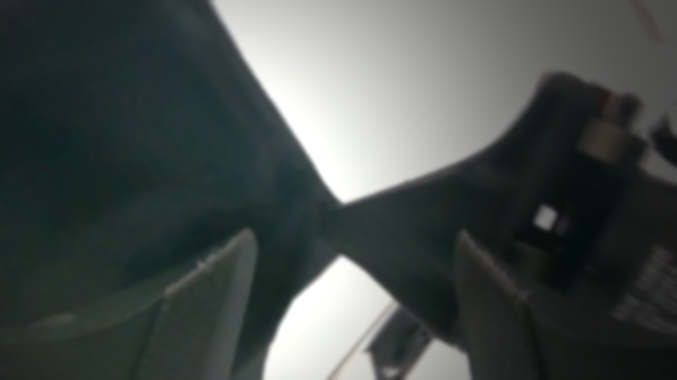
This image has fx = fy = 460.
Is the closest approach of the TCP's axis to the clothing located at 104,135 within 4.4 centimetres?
Nope.
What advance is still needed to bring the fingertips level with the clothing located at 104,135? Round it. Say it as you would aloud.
Three centimetres.
